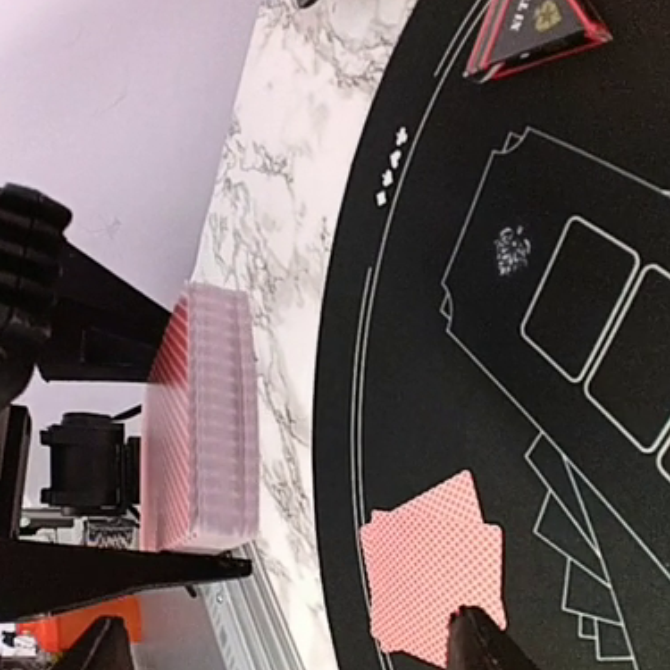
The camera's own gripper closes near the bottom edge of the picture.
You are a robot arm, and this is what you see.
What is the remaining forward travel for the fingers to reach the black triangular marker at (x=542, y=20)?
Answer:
Approximately 15.6 cm.
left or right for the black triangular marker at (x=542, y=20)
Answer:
Right.
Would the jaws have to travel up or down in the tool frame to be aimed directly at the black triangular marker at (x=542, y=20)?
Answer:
Up.
